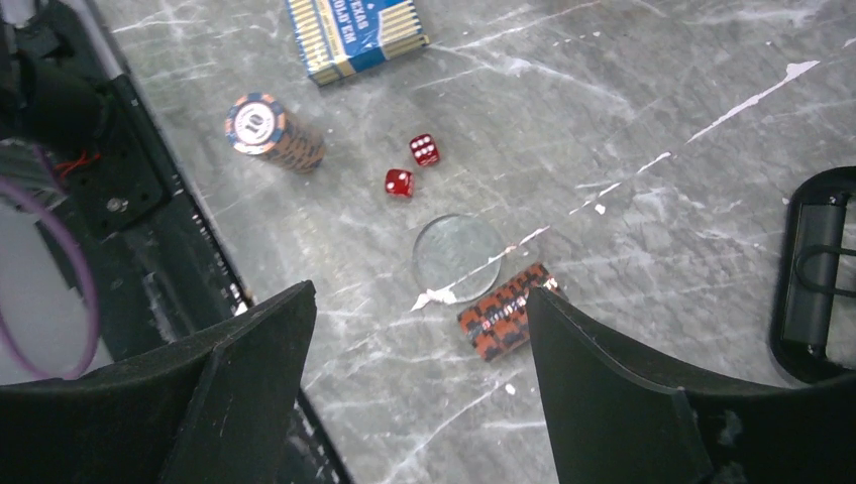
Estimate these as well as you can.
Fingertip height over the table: 17.1 cm
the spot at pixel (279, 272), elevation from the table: 0.0 cm
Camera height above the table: 31.9 cm
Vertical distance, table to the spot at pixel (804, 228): 1.7 cm
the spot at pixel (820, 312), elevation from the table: 2.4 cm
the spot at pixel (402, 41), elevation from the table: 1.7 cm
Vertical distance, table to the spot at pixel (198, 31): 0.0 cm
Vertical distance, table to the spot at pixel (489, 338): 3.8 cm
